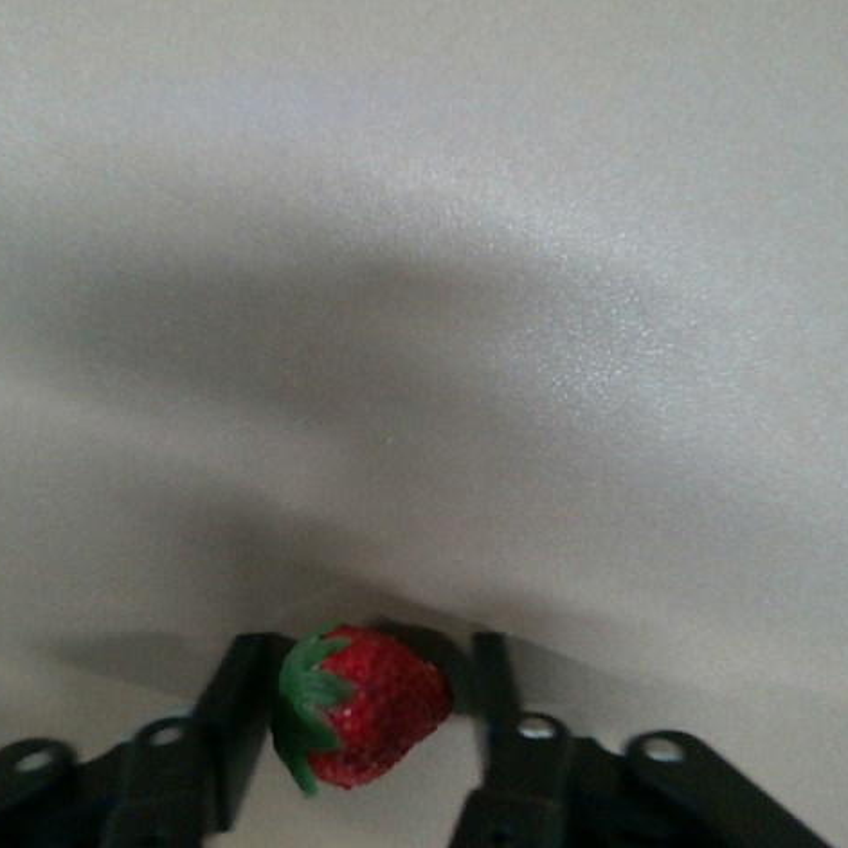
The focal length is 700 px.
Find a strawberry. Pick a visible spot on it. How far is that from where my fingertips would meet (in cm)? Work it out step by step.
Where the fingertips would meet: pixel (367, 672), depth: about 16.4 cm
Strawberry: pixel (362, 699), depth: about 12.8 cm
Forward = object depth - fingertip depth = 12.8 - 16.4 = -3.6 cm
Right of the fingertips: about 0.2 cm
Down from the fingertips: about -0.8 cm
Total distance = sqrt(forward^2 + right^2 + down^2) = sqrt((-3.6)^2 + 0.2^2 + (-0.8)^2) = 3.7 cm
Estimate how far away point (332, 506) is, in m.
0.147
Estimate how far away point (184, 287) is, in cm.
14.1
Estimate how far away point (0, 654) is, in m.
0.152
